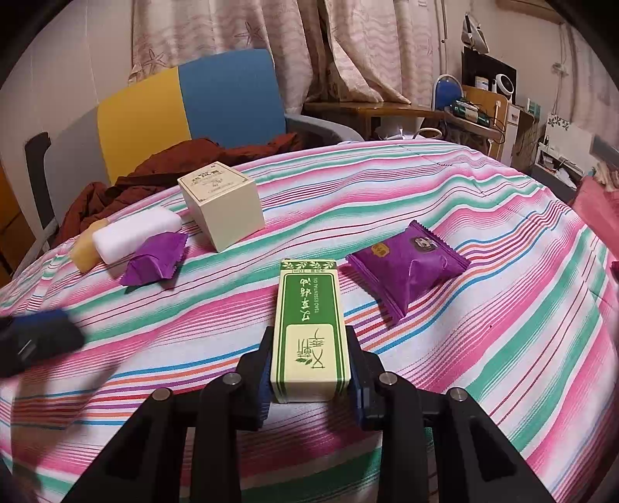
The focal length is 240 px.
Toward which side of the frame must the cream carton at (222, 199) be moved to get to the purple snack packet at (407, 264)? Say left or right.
right
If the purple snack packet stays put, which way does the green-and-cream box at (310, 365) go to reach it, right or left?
right
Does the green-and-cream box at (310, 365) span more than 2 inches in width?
no
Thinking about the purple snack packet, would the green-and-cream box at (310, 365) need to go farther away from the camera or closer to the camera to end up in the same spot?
farther
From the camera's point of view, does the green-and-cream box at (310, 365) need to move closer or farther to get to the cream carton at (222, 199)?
farther
